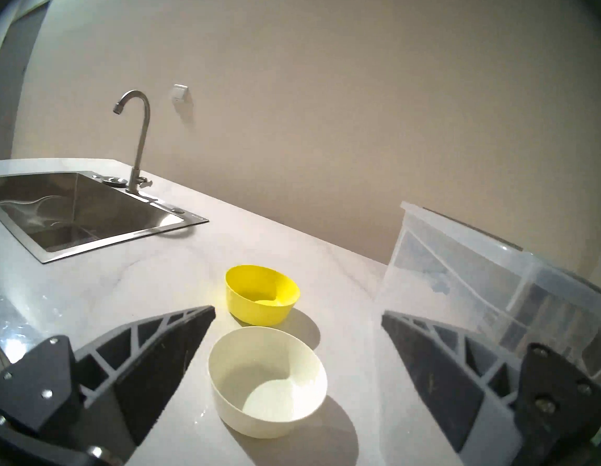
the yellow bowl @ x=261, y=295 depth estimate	435 millimeters
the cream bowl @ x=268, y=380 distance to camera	269 millimeters
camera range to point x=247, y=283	429 millimeters
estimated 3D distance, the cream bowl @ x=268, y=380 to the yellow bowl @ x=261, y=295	178 millimeters
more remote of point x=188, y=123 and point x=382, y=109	point x=188, y=123
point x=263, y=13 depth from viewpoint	1045 millimeters
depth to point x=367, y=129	1067 millimeters
